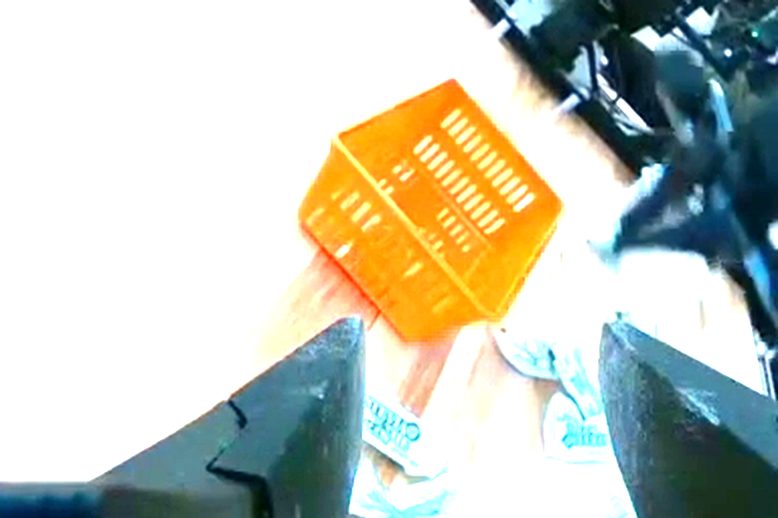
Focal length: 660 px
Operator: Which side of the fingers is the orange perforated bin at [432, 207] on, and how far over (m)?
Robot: 0.011 metres to the left
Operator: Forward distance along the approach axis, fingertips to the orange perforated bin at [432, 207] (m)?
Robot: 0.304 metres
